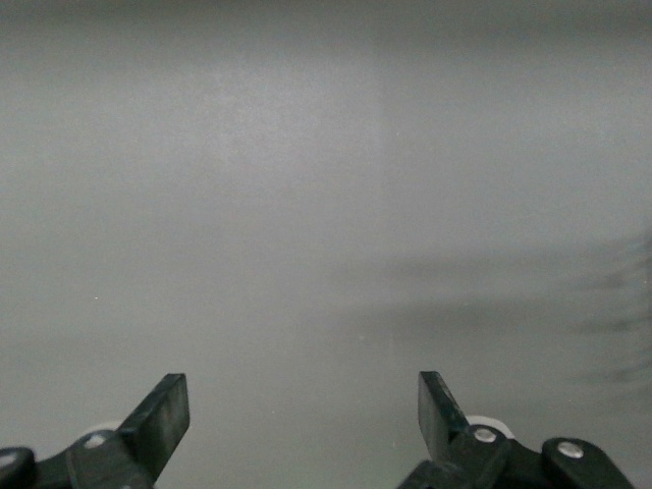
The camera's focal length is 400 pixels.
Query: For this image, is the spot at pixel (560, 413) less than 30 centimetres away from the camera?
Result: No.
Query: How far back from the lens is the spot at pixel (335, 330)?
Result: 57.4 centimetres.
Query: Distance between the spot at pixel (15, 103) and the spot at pixel (560, 413) please
Result: 89.0 centimetres.
Query: The spot at pixel (393, 40) — depth?
Result: 50.1 centimetres.
